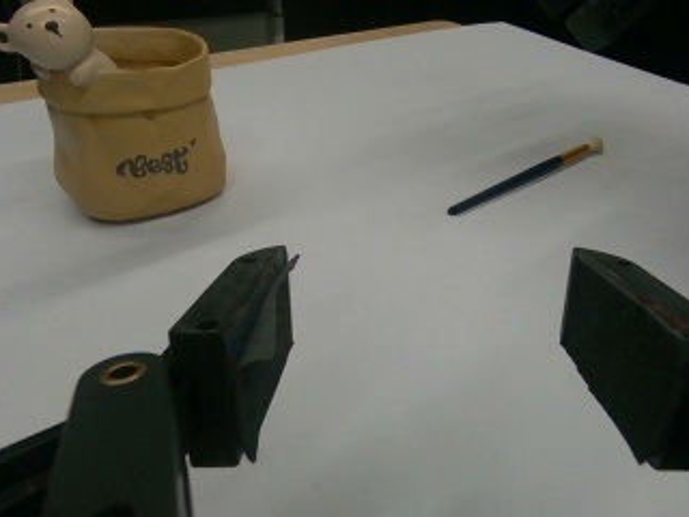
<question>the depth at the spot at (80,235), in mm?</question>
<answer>about 247 millimeters</answer>
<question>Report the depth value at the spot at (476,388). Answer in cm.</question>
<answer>about 18.2 centimeters</answer>
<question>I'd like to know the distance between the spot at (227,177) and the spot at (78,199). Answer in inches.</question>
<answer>about 3.2 inches</answer>
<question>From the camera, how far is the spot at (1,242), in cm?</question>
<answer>about 24.2 centimeters</answer>
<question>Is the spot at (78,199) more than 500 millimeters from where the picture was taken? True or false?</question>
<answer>false</answer>
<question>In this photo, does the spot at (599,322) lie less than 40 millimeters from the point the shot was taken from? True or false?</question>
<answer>false</answer>
